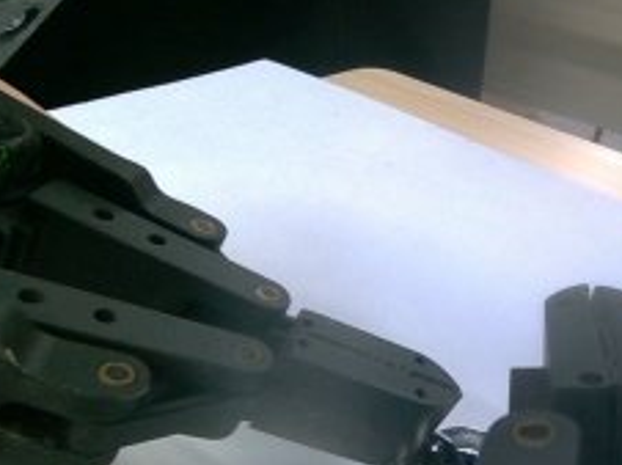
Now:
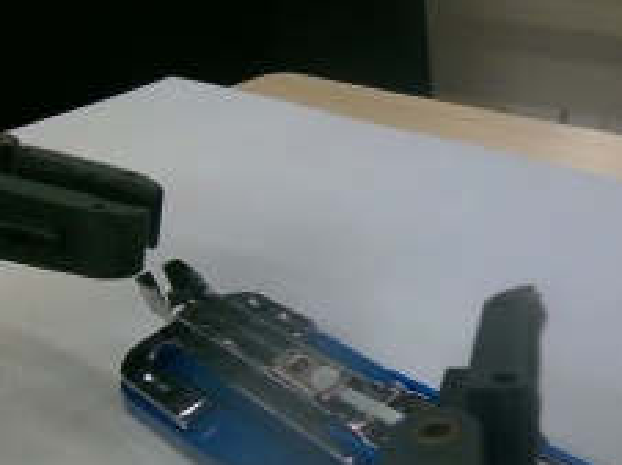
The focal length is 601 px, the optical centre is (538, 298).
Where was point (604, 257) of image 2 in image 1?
out of view
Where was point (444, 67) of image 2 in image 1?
[495, 66]
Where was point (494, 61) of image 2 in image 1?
[543, 68]
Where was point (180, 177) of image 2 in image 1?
[301, 203]
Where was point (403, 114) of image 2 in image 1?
[530, 145]
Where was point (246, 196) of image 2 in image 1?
[392, 246]
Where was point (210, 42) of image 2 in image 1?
[272, 10]
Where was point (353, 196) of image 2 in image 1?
[527, 267]
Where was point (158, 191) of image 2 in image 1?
moved
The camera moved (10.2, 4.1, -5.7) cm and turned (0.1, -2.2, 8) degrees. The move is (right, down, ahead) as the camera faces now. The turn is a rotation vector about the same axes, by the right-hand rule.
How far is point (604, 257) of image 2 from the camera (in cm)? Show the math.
In image 1: out of view, so can't triangulate
Depth by eye: about 26.3 cm
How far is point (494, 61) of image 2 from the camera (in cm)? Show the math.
In image 1: (543, 68)
Lens distortion: small
Without the rotation = (543, 68) rotated by (-0.1, 2.2, -8) degrees = (534, 69)
Parallax in x = 534 - 494 = 40 px
Pixels from centre = 534 - 538 = -4 px
Depth = (focal length * move right - pixels from centre * move ahead) / parallax = (601 * 10.2 - (-4) * (-5.7)) / 40 = (6130.2 - 22.8) / 40 = 6107.4 / 40 = 152.7 cm
